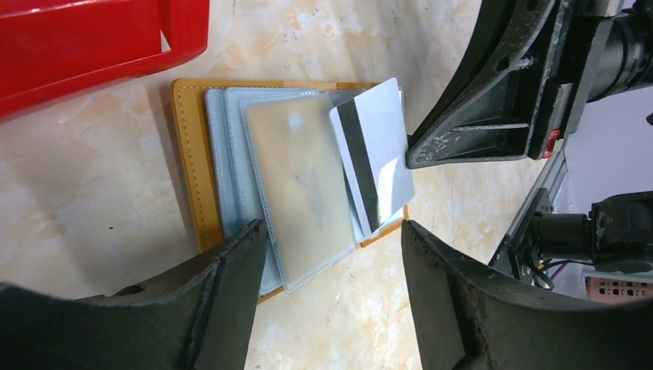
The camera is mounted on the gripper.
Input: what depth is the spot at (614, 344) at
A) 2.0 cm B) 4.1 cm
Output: B
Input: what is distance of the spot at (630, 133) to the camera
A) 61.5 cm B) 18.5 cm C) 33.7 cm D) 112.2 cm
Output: A
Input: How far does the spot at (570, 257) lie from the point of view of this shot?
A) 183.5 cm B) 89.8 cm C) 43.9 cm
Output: C
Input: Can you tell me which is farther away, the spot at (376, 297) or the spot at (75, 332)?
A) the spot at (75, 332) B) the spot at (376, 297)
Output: B
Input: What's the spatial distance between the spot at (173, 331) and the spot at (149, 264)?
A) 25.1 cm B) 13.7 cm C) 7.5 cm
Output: C
